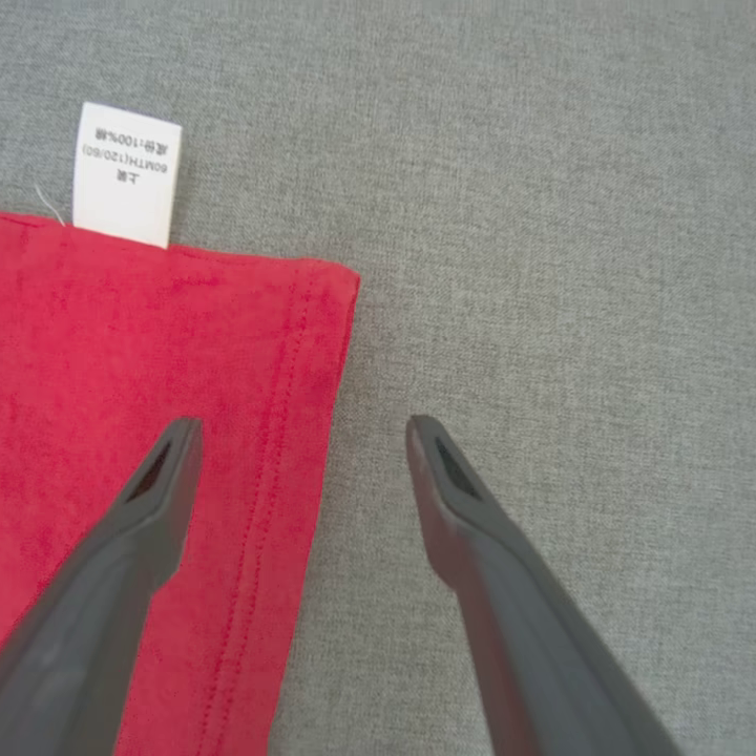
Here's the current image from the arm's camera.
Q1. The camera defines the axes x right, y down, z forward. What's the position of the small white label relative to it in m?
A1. (-0.049, -0.059, 0.130)

